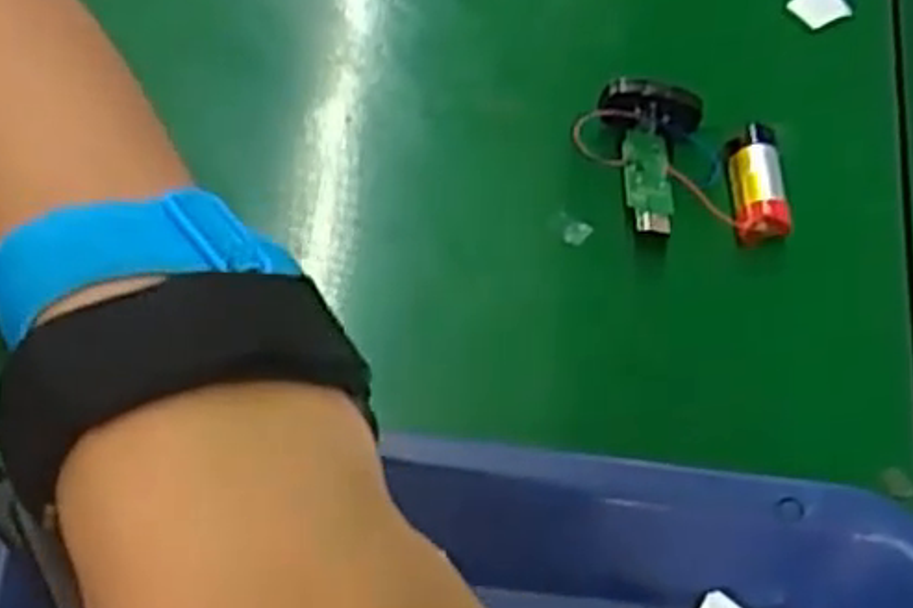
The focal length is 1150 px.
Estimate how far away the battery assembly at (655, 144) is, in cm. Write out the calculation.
Opposite edges: (572, 142), (778, 142)
Actual size ~ 6.5 cm
Size in pixels = 778 - 572 = 206 px
Depth = focal length * actual size / size in pixels = 1150 * 6.5 / 206 = 36.3 cm
